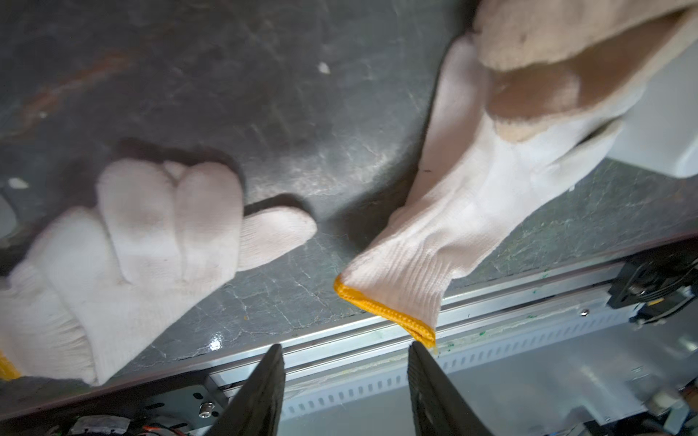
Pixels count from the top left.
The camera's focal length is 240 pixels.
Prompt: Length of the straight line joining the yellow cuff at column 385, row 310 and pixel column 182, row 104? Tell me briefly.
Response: Somewhere around 5.7 inches.

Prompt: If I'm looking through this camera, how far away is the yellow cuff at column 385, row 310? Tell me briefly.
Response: Estimated at 5.8 inches.

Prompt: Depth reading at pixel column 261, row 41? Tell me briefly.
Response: Depth: 4.2 inches.

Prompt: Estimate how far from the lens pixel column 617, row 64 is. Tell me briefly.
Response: Maybe 3.5 inches.

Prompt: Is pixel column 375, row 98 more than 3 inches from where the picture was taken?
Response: Yep

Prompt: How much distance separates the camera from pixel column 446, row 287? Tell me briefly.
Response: Around 6.6 inches.

